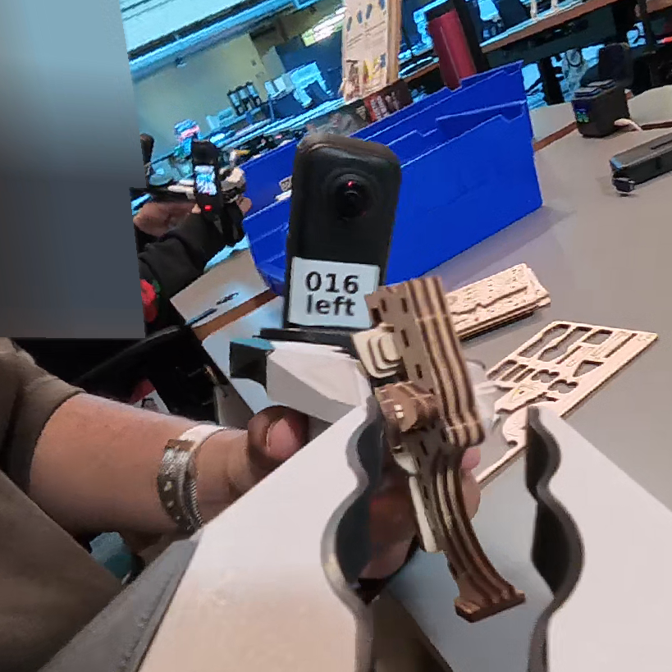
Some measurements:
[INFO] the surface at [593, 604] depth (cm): 7.4
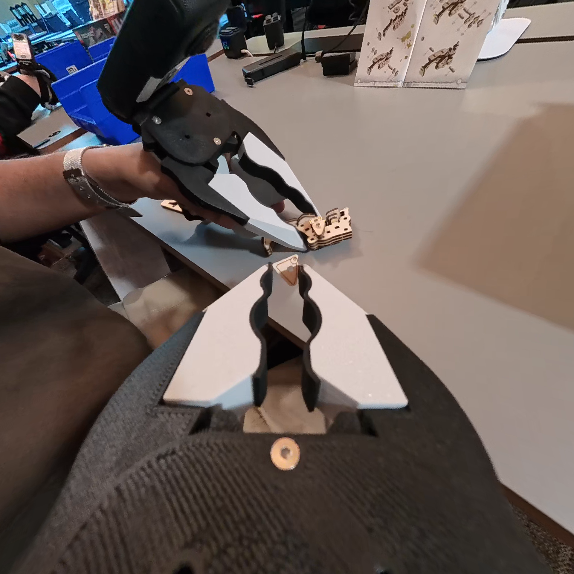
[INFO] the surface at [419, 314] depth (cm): 17.8
